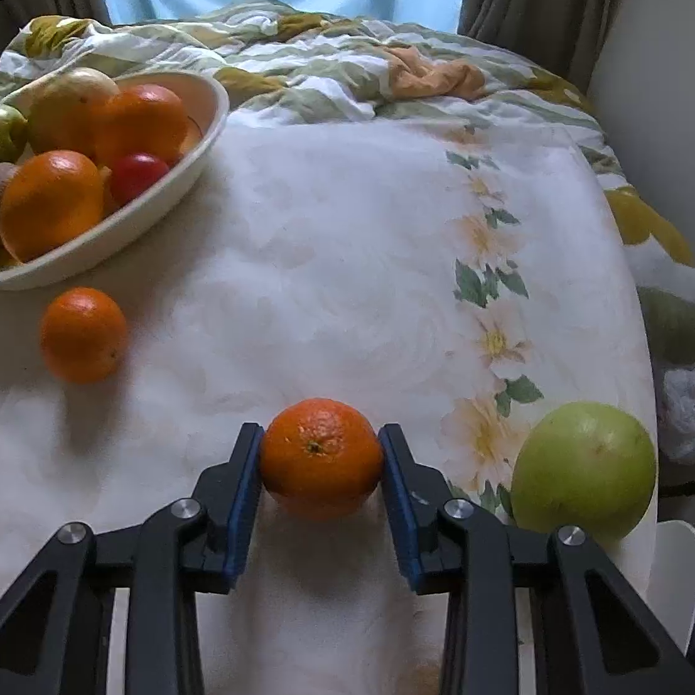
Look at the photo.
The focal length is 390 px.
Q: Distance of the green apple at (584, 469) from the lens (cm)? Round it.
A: 8 centimeters
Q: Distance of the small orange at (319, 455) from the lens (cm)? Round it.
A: 10 centimeters
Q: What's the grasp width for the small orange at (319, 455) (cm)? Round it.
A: 3 centimeters
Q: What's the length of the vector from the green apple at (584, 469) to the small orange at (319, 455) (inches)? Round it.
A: 3 inches
